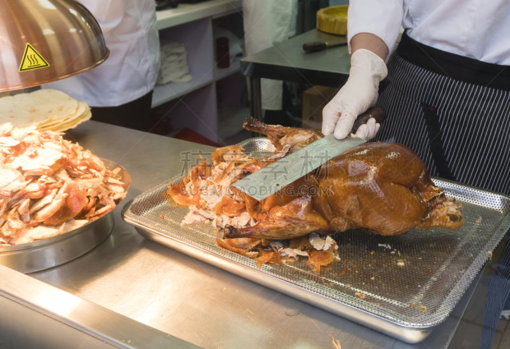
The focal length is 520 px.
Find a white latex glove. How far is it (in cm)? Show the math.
Pixel: (356, 97)
Endpoints: (338, 138), (374, 53)
Size in pixels = √((374 − 338)² + (138 − 53)²) = 92 px
Physical size ≈ 18.7 cm
Distance = focal length × physical size / size in pixels = 520 × 18.7 / 92 = 105.7 cm
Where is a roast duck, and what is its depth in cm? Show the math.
Pixel: (329, 205)
Endpoints: (176, 200), (454, 200)
Size in pixels = 454 − 176 = 278 px
Physical size ≈ 48.0 cm
Distance = focal length × physical size / size in pixels = 520 × 48.0 / 278 = 89.8 cm
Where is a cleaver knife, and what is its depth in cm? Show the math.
Pixel: (304, 160)
Endpoints: (244, 192), (386, 114)
Size in pixels = √((386 − 244)² + (192 − 114)²) = 162 px
Physical size ≈ 27.3 cm
Distance = focal length × physical size / size in pixels = 520 × 27.3 / 162 = 87.6 cm
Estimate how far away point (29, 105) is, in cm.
124.6
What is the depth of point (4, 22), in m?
0.672
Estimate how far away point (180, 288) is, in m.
0.857
